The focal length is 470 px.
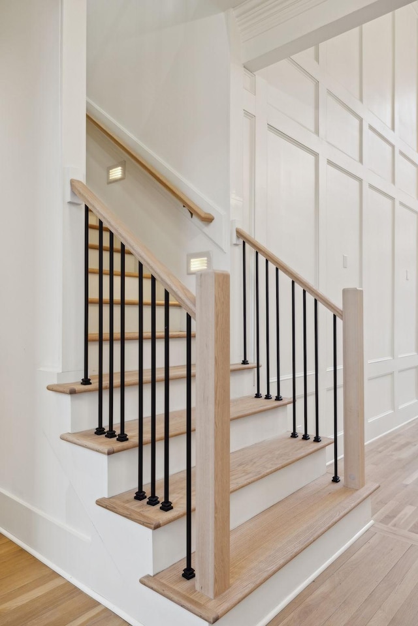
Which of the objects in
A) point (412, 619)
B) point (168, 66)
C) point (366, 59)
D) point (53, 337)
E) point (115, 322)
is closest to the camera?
point (412, 619)

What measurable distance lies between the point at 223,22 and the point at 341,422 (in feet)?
9.37

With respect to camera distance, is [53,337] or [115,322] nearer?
[53,337]

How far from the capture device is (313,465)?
7.87 ft

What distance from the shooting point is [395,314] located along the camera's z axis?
4512 mm

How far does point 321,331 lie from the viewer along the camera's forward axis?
338 cm

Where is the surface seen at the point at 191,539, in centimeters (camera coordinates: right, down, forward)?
(-6, 80, 164)

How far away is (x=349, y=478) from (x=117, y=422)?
1190 millimetres

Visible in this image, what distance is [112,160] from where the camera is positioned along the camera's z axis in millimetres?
3420

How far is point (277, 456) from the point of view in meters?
2.22

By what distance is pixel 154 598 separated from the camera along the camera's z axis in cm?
152

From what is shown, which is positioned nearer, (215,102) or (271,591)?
(271,591)

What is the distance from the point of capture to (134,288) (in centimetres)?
292

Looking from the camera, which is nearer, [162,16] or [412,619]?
[412,619]

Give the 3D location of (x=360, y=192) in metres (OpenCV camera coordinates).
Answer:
(1.29, -1.02, 3.96)

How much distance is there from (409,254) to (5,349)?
4.14m

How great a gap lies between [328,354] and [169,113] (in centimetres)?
200

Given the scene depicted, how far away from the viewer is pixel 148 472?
6.02 feet

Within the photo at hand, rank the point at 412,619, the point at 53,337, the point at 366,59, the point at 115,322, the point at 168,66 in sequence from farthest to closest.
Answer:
1. the point at 366,59
2. the point at 168,66
3. the point at 115,322
4. the point at 53,337
5. the point at 412,619

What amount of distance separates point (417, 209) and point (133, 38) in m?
3.42

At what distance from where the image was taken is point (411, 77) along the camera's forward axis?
4.94 meters

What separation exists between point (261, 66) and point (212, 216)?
3.12ft

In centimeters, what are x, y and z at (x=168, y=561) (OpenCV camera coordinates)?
(-14, 85, 159)
